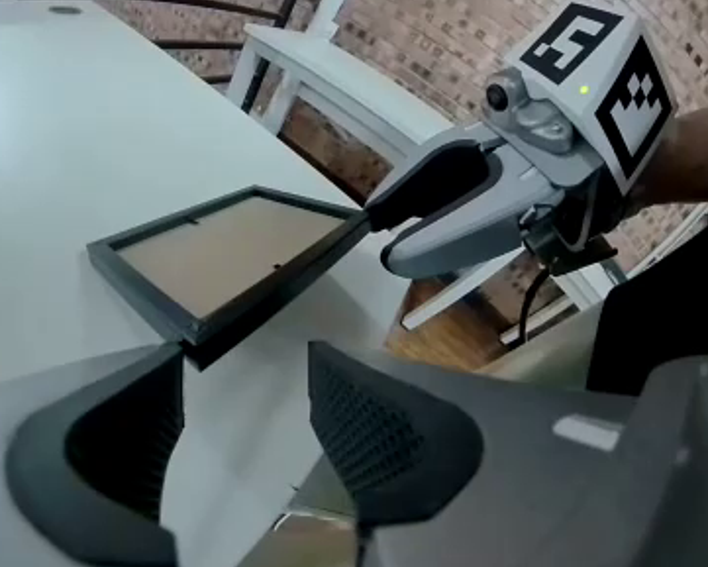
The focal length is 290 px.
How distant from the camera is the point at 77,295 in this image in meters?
0.12

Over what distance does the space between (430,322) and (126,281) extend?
163.9 cm

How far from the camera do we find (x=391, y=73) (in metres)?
1.31

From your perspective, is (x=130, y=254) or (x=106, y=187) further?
(x=106, y=187)

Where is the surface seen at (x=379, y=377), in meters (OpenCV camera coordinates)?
(0.007, 0.025, 0.083)

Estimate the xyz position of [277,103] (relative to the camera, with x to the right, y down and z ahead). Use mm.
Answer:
(-357, -935, 1320)

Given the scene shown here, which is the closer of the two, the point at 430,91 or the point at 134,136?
the point at 134,136

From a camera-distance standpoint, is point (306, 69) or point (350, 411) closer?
point (350, 411)

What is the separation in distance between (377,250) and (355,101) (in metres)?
0.60

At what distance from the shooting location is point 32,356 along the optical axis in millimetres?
96

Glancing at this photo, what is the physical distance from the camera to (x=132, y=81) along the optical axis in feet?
0.75

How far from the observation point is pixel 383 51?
125.5 centimetres

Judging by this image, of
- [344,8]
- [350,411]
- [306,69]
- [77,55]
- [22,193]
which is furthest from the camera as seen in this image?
[344,8]

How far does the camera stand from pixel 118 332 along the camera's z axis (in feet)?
0.44

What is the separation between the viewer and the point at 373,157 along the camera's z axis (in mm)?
1614

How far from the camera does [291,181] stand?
0.979 ft

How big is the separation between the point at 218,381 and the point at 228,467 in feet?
0.15

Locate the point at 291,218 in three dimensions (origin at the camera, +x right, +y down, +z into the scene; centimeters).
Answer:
(-4.2, -4.4, 20.1)

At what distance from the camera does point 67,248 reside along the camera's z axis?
0.417 feet

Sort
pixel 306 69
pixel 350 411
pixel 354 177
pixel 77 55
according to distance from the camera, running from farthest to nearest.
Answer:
pixel 354 177
pixel 306 69
pixel 77 55
pixel 350 411

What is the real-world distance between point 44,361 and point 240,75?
3.277 ft

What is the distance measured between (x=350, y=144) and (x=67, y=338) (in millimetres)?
1703

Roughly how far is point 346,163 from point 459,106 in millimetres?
701
